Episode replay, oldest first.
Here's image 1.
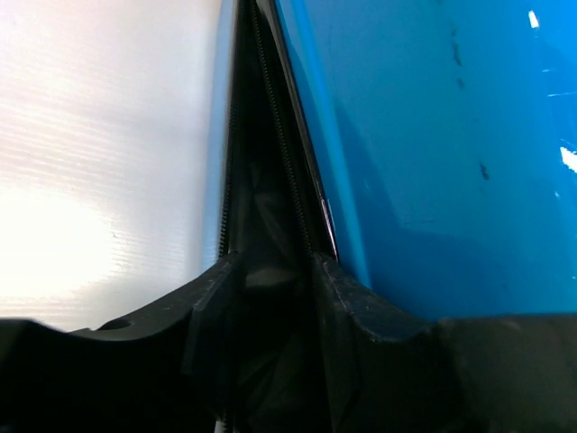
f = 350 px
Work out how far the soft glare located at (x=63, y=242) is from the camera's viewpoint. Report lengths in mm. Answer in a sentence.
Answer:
The soft glare located at (x=63, y=242) lies at roughly 222 mm from the camera.
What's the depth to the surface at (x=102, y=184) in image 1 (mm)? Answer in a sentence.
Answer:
The camera sees the surface at (x=102, y=184) in image 1 at a depth of 237 mm.
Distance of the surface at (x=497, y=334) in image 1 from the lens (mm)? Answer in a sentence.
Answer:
In camera coordinates, the surface at (x=497, y=334) in image 1 has a depth of 33 mm.
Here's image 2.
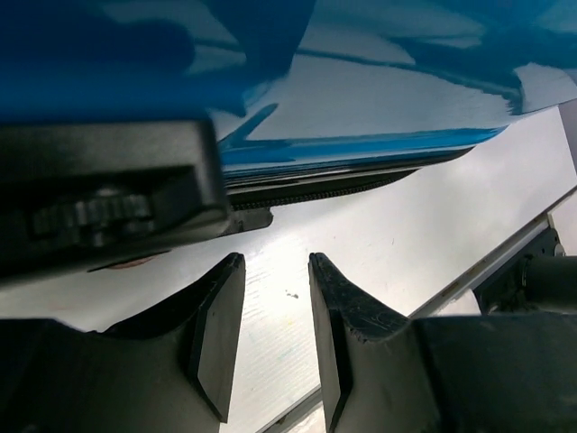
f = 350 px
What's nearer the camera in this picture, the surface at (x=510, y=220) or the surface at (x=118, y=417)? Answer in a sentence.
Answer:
Of the surface at (x=118, y=417) and the surface at (x=510, y=220), the one nearer the lens is the surface at (x=118, y=417).
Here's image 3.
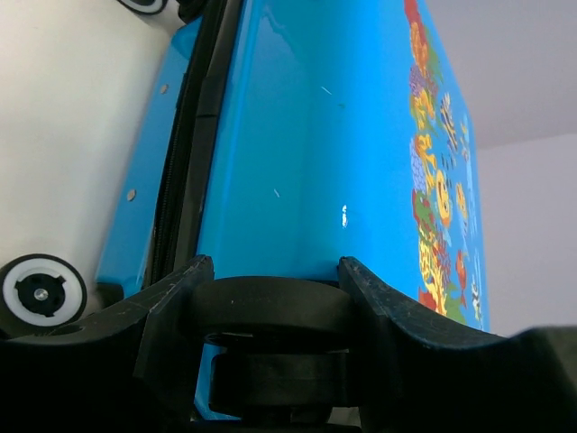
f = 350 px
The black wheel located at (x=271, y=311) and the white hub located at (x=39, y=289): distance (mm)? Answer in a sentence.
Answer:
The black wheel located at (x=271, y=311) and the white hub located at (x=39, y=289) are 231 mm apart.
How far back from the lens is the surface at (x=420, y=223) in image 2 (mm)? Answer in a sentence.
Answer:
The camera sees the surface at (x=420, y=223) in image 2 at a depth of 333 mm.
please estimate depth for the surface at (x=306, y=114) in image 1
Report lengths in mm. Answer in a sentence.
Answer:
The camera sees the surface at (x=306, y=114) in image 1 at a depth of 156 mm.
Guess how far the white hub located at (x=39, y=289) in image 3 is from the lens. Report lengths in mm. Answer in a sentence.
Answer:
Measured from the camera, the white hub located at (x=39, y=289) in image 3 is 248 mm away.
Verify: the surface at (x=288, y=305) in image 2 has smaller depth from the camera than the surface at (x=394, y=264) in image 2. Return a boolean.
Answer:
True
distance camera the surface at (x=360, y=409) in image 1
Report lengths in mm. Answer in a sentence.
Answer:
Measured from the camera, the surface at (x=360, y=409) in image 1 is 67 mm away.
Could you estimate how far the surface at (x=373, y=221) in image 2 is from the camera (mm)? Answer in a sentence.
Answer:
The camera's distance to the surface at (x=373, y=221) in image 2 comes out to 302 mm.
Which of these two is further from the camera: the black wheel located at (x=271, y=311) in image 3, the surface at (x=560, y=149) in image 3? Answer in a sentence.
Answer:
Of the pair the black wheel located at (x=271, y=311) in image 3 and the surface at (x=560, y=149) in image 3, the one farther out is the surface at (x=560, y=149) in image 3.
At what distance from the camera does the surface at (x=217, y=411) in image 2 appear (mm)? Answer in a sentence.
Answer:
The surface at (x=217, y=411) in image 2 is at a depth of 99 mm.
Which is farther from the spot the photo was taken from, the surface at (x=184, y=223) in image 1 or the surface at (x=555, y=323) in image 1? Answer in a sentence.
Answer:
Between the surface at (x=184, y=223) in image 1 and the surface at (x=555, y=323) in image 1, the one lying at greater depth is the surface at (x=184, y=223) in image 1.
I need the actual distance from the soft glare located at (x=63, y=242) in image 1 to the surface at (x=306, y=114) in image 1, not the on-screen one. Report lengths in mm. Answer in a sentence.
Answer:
Taking depth into account, the soft glare located at (x=63, y=242) in image 1 and the surface at (x=306, y=114) in image 1 are 176 mm apart.
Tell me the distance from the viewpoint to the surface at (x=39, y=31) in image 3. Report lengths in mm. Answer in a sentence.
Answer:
The camera sees the surface at (x=39, y=31) in image 3 at a depth of 275 mm.
